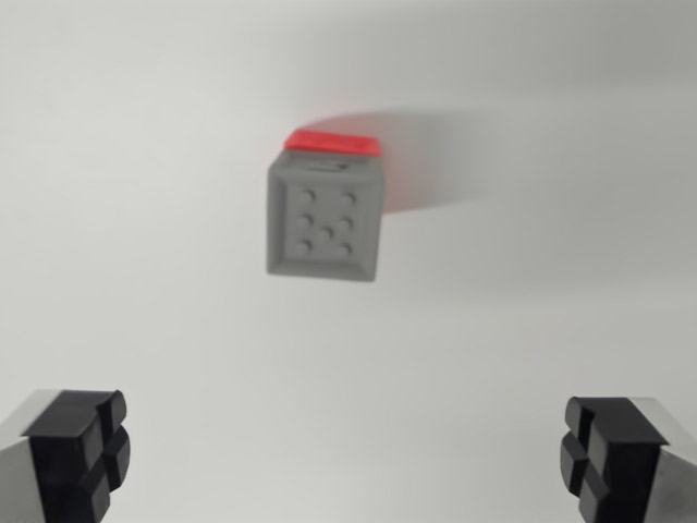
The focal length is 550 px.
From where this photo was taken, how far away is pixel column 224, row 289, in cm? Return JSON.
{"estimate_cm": 39.2}

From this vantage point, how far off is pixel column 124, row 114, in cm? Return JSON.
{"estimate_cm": 35.3}

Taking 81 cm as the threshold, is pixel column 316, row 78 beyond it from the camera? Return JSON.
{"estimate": false}

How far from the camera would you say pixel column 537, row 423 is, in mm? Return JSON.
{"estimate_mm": 428}

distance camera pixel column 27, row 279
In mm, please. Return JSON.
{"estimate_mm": 389}

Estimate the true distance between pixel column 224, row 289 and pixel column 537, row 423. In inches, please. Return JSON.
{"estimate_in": 10.2}

